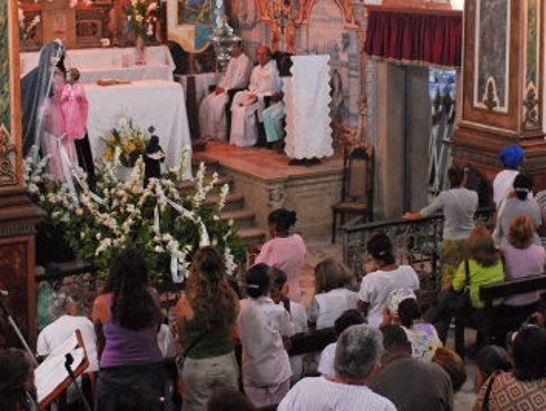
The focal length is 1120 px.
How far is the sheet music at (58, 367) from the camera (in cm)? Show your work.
Edges: (79, 330), (41, 410)
Physical size ≈ 39.1 cm
Apparent size = √((79 - 41)² + (410 - 330)²) = 89 px
Distance = focal length × physical size / apparent size = 1120 × 39.1 / 89 = 492.0 cm
